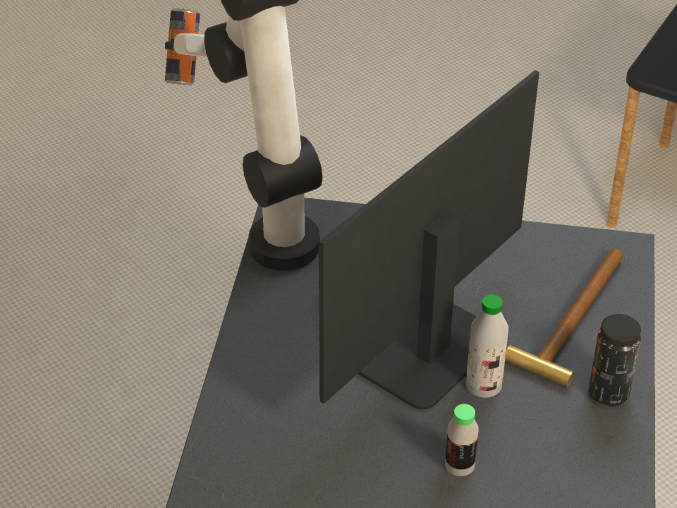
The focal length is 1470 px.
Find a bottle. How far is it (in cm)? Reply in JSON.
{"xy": [487, 349], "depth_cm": 221.0}
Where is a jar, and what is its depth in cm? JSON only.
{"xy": [615, 360], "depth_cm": 219.3}
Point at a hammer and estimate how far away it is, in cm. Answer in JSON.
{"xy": [565, 328], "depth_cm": 236.0}
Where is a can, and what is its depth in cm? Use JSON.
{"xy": [175, 61], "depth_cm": 263.1}
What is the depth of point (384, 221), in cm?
204.4
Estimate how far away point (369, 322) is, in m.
2.15
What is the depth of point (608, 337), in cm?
217.6
